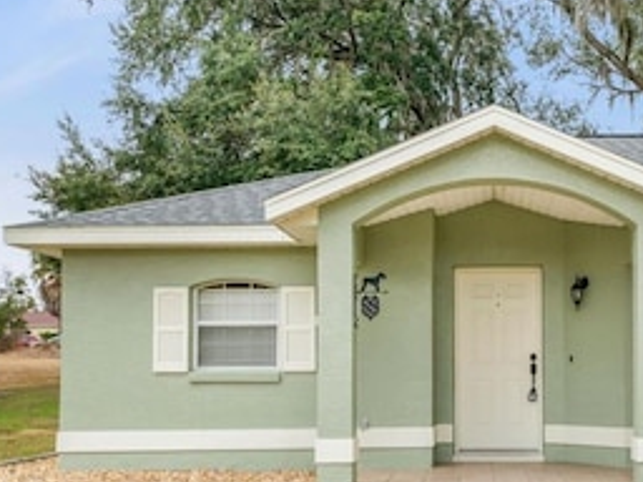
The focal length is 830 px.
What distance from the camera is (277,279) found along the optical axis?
422 inches

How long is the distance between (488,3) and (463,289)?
664 inches

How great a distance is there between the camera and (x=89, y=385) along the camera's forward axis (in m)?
10.8

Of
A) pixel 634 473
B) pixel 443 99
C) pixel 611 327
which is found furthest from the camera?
pixel 443 99

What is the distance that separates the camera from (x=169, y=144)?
22569mm

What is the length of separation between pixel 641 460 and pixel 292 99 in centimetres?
1423

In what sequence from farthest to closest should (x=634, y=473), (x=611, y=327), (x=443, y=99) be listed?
(x=443, y=99)
(x=611, y=327)
(x=634, y=473)

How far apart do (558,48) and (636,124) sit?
3.27 meters

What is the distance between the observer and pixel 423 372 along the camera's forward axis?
9.75 m

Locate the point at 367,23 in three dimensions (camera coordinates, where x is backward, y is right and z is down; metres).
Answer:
(-23.39, 1.37, -5.78)

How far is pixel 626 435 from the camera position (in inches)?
363

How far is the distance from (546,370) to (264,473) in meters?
3.63

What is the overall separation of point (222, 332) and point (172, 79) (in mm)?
14748

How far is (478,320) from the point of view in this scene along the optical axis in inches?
405

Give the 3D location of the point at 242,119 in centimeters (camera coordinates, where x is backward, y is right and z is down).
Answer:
(-2108, -174, -283)

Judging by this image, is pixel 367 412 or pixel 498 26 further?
pixel 498 26

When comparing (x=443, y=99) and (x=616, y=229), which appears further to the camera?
(x=443, y=99)

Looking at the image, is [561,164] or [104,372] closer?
[561,164]

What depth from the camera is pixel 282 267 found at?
1073 centimetres

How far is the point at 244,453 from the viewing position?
1037 centimetres

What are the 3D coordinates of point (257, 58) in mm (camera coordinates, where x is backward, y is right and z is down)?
(-22179, -1438, -4468)

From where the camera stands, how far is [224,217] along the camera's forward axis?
10.8m

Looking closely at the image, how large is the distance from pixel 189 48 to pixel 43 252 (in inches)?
542
